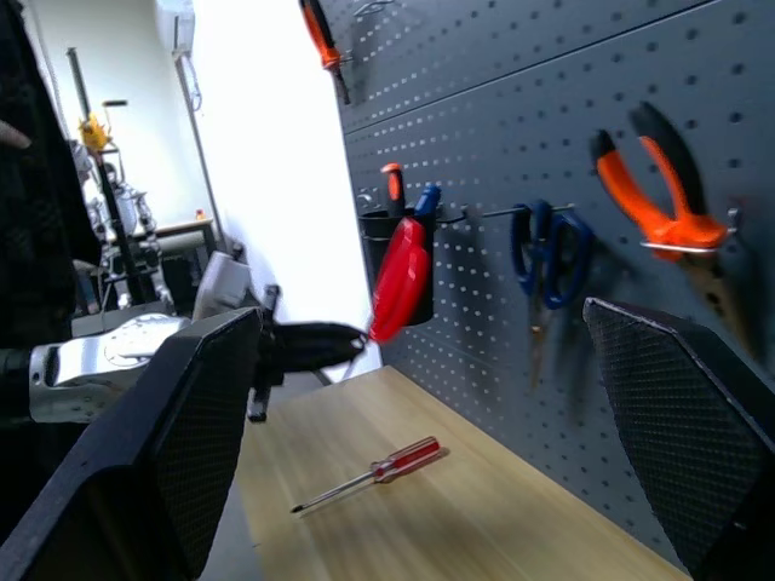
The object referred to as the handle @ x=566, y=224 is roughly 71mm long.
A gripper closing on the handle @ x=566, y=224 needs an opening of about 31mm.
The real-world distance between the screwdriver @ x=418, y=454 and the pliers @ x=327, y=41 is approximately 553mm.
The handle @ x=566, y=224 sits 355mm from the camera.
Seen from the camera, the screwdriver @ x=418, y=454 lies at a depth of 558mm.
